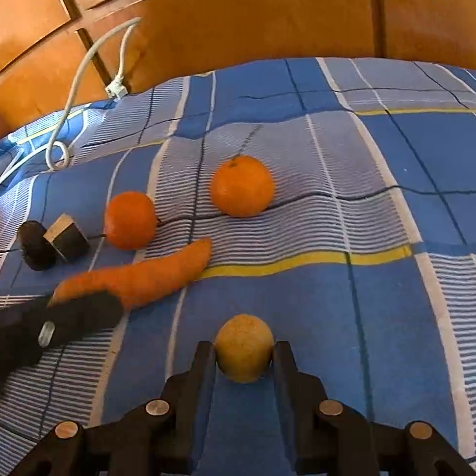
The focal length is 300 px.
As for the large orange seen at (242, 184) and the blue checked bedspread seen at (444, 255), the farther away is the large orange.
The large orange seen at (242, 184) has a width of 4 cm.
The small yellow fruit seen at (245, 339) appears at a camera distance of 12 cm.
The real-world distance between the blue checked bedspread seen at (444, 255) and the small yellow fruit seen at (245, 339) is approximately 11 cm.
